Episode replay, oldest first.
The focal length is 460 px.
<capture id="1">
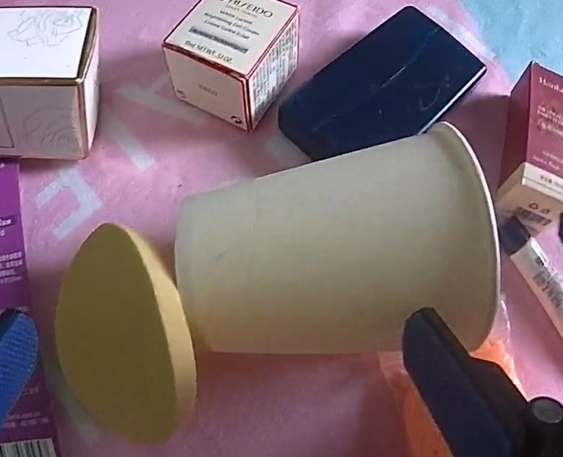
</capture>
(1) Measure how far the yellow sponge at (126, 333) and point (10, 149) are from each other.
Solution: My estimate is 10.2cm.
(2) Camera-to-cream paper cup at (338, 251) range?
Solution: Somewhere near 12.0cm.
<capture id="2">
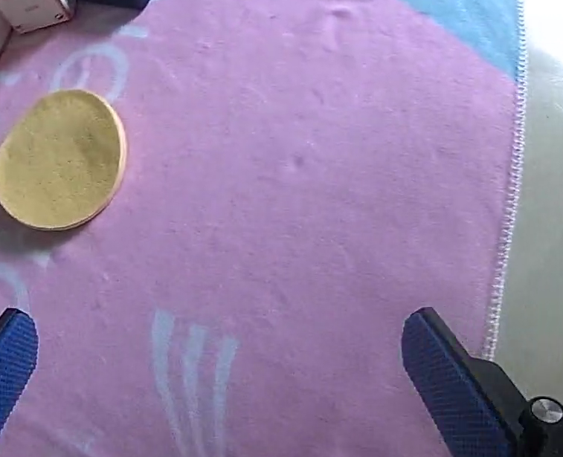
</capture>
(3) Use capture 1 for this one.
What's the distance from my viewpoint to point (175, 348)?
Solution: I'd estimate 11.9cm.
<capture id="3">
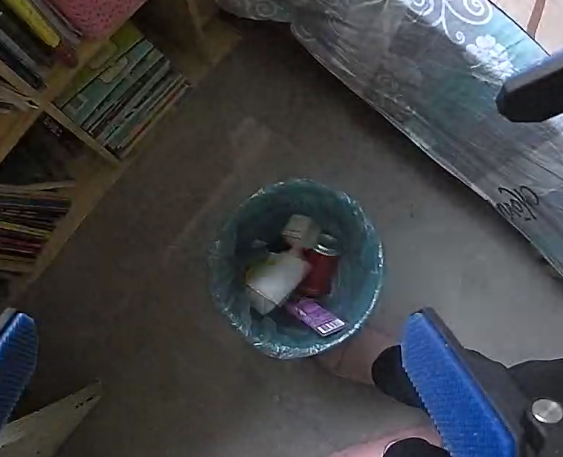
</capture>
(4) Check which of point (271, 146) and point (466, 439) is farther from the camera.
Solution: I'd go with point (271, 146).
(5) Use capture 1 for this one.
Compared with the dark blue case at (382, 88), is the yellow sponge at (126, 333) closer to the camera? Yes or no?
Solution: Yes
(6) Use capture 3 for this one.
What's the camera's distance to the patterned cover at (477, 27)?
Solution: 50.7cm or so.
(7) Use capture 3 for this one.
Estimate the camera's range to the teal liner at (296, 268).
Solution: The depth is 80.1cm.
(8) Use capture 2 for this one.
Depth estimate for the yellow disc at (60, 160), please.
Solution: The yellow disc at (60, 160) sits about 20.2cm away.
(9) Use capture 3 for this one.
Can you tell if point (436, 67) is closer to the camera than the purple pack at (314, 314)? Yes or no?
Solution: Yes
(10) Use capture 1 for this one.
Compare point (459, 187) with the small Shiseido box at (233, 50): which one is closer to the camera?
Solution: Point (459, 187) is closest.
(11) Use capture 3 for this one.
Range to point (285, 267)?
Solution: Point (285, 267) sits about 79.8cm away.
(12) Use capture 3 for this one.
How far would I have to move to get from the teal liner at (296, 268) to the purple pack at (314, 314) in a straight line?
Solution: ~11.0cm
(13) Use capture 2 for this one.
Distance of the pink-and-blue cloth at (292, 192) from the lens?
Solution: Somewhere near 20.1cm.
